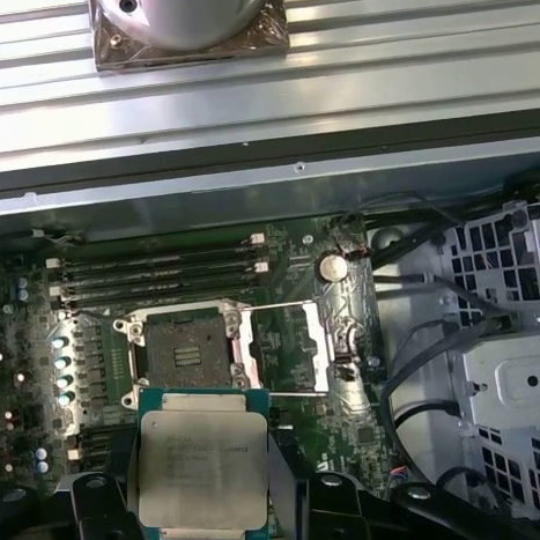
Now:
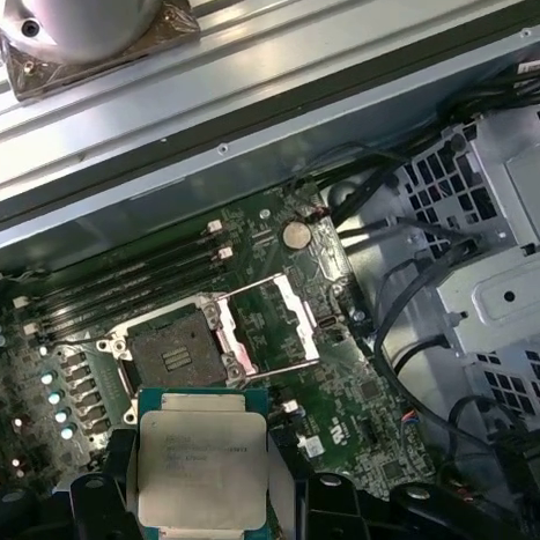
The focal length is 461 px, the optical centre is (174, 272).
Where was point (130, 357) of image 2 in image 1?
[142, 343]
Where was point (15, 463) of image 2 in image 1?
[8, 415]
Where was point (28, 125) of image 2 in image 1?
[99, 96]
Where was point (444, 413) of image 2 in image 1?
[433, 477]
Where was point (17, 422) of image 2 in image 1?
[20, 377]
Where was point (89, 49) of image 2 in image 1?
[178, 37]
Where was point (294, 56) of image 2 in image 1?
[374, 94]
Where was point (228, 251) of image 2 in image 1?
[264, 266]
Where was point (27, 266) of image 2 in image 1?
[67, 230]
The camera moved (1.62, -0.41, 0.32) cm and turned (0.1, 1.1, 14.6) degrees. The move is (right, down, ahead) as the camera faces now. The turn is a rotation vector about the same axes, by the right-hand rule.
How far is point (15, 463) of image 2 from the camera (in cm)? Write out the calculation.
Match in image 1: (8, 415)
Lens distortion: small
With the camera's turn undone = (8, 415) rotated by (-0.1, -1.1, -14.6) degrees = (40, 455)
Parallax in x = 40 − 15 = 25 px
Pixels from centre = 40 − 174 = -134 px
Depth = (focal length × move right − pixels from centre × move ahead) ÷ parallax = (461 × 1.62 − (-134) × 0.32) ÷ 25 = (746.82 − (-42.88)) ÷ 25 = 789.7 ÷ 25 = 31.6 cm
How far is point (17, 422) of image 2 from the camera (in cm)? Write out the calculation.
Match in image 1: (20, 377)
Lens distortion: small
With the camera's turn undone = (20, 377) rotated by (-0.1, -1.1, -14.6) degrees = (42, 415)
Parallax in x = 42 − 17 = 25 px
Pixels from centre = 42 − 174 = -132 px
Depth = (focal length × move right − pixels from centre × move ahead) ÷ parallax = (461 × 1.62 − (-132) × 0.32) ÷ 25 = (746.82 − (-42.24)) ÷ 25 = 789.06 ÷ 25 = 31.6 cm
